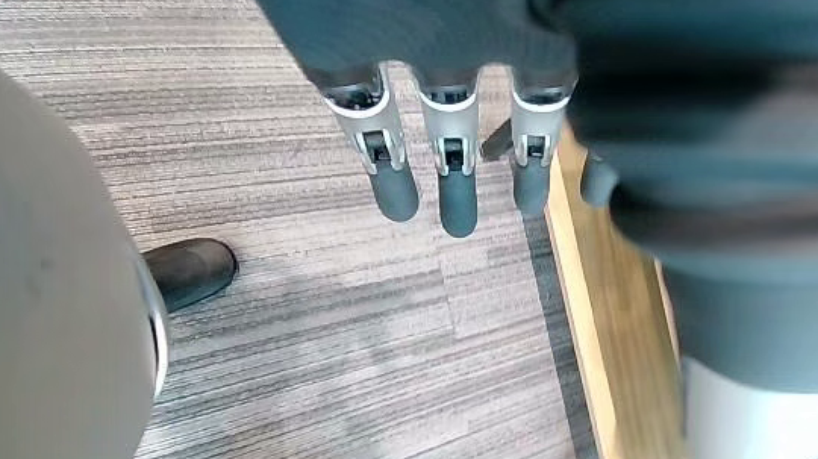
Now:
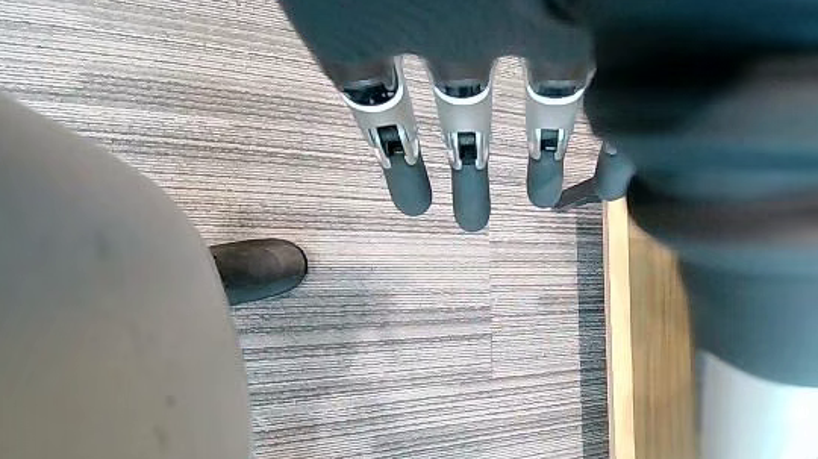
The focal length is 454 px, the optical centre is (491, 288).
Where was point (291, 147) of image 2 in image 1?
[191, 140]
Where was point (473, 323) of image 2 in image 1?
[425, 288]
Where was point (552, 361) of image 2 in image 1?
[513, 311]
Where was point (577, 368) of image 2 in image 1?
[541, 314]
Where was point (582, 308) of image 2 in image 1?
[534, 254]
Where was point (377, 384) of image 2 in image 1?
[338, 366]
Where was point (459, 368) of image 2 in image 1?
[421, 336]
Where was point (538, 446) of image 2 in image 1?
[516, 396]
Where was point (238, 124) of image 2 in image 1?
[128, 126]
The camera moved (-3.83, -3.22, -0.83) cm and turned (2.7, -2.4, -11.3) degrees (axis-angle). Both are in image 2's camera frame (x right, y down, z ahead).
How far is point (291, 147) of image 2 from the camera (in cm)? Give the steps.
Same point in image 1: (191, 140)
Lens distortion: small
Corrected for the turn = (191, 140) rotated by (-2.7, 2.4, 11.3) degrees = (253, 115)
Disparity in x = 253 - 291 = -38 px
Pixels from centre = 253 - 491 = -238 px
Depth = (focal length × move right - pixels from centre × move ahead) / disparity = (454 × (-3.83) - (-238) × (-0.83)) / (-38) = (-1738.82 - 197.54) / (-38) = -1936.36 / (-38) = 51.0 cm
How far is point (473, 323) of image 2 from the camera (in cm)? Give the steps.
Same point in image 1: (425, 288)
Lens distortion: small
Corrected for the turn = (425, 288) rotated by (-2.7, 2.4, 11.3) degrees = (443, 298)
Disparity in x = 443 - 473 = -30 px
Pixels from centre = 443 - 491 = -48 px
Depth = (focal length × move right - pixels from centre × move ahead) / disparity = (454 × (-3.83) - (-48) × (-0.83)) / (-30) = (-1738.82 - 39.84) / (-30) = -1778.66 / (-30) = 59.3 cm
